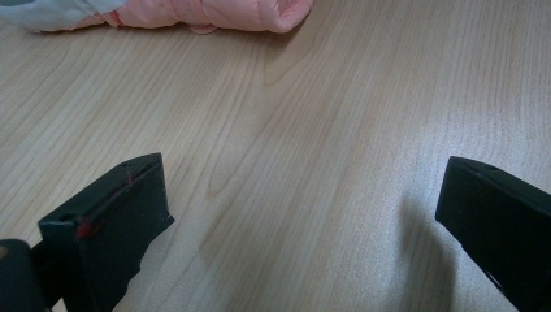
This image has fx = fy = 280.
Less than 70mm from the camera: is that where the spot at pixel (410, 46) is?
no

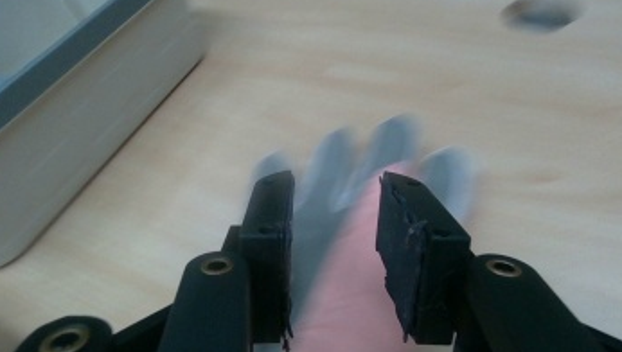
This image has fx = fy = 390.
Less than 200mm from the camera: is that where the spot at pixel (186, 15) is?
no

